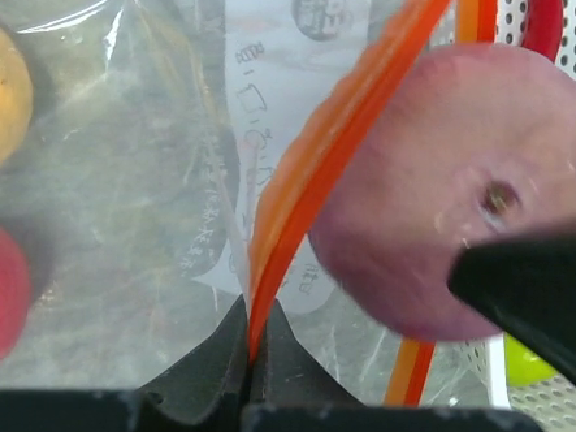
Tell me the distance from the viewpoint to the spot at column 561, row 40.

Approx. 318mm

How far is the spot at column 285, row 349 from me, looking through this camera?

Approx. 100mm

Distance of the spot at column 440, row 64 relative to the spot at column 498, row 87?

Approx. 14mm

